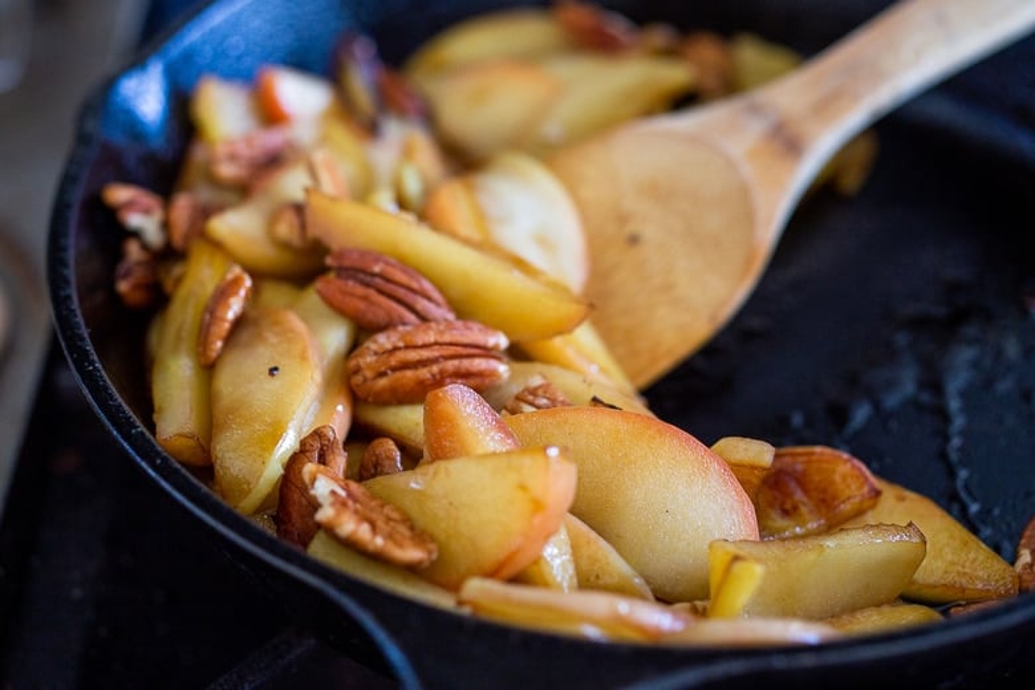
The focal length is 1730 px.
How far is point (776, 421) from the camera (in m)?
0.398
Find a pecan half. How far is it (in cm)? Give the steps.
Location: (426, 360)
Endpoints: (349, 373), (506, 348)
Apparent span = √((506 - 349)² + (373 - 348)²) = 159 px
Actual span ≈ 3.2 cm
Distance = focal length × actual span / apparent span = 1730 × 3.2 / 159 = 34.8 cm
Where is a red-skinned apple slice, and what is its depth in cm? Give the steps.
Location: (646, 492)
Endpoints: (540, 410), (707, 543)
Apparent span = √((707 - 540)² + (543 - 410)²) = 213 px
Actual span ≈ 4.0 cm
Distance = focal length × actual span / apparent span = 1730 × 4.0 / 213 = 32.5 cm
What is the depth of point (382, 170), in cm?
42.9
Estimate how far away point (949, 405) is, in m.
0.401
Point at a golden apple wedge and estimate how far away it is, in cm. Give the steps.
Location: (451, 270)
Endpoints: (305, 203), (579, 323)
Apparent span = √((579 - 305)² + (323 - 203)²) = 299 px
Actual span ≈ 6.3 cm
Distance = focal length × actual span / apparent span = 1730 × 6.3 / 299 = 36.5 cm
